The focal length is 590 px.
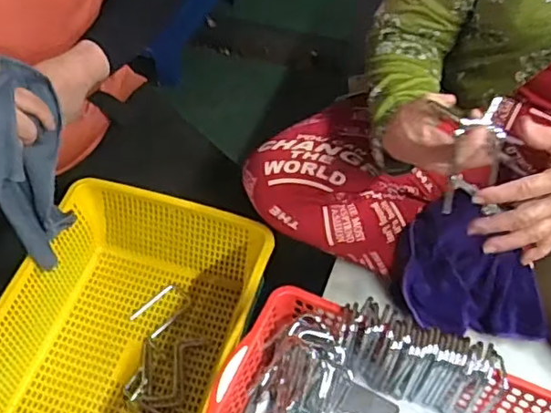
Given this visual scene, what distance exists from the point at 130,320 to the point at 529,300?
1.764 ft

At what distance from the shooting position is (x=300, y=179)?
73.5 centimetres

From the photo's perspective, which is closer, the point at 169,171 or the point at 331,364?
the point at 331,364

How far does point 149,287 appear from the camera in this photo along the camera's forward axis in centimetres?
88.0

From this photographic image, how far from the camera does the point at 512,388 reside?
63.9cm

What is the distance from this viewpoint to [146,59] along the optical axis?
5.576 ft

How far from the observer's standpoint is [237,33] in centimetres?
223.9

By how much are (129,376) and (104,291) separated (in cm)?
14.1

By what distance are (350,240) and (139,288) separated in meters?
0.338

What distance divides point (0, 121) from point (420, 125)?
17.19 inches

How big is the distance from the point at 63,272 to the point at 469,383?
581 mm

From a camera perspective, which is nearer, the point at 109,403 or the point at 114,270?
the point at 109,403

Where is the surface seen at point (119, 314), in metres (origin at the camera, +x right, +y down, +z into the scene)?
(-0.228, 0.159, 0.854)

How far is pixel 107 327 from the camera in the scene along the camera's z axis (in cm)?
84.1

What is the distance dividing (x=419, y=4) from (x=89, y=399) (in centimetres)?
66.0

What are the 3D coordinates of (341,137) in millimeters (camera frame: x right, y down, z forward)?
(83, -87, 752)

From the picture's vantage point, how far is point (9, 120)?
61.5 cm

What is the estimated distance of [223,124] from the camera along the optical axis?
1.792 m

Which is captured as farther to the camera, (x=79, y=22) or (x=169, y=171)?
(x=169, y=171)

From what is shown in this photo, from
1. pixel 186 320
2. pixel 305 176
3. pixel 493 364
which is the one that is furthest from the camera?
pixel 186 320

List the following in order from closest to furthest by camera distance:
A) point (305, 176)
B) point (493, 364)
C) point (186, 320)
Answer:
1. point (493, 364)
2. point (305, 176)
3. point (186, 320)

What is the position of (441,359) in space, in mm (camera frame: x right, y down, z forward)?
(176, 163, 639)

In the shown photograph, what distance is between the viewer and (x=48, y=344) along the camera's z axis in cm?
81.0
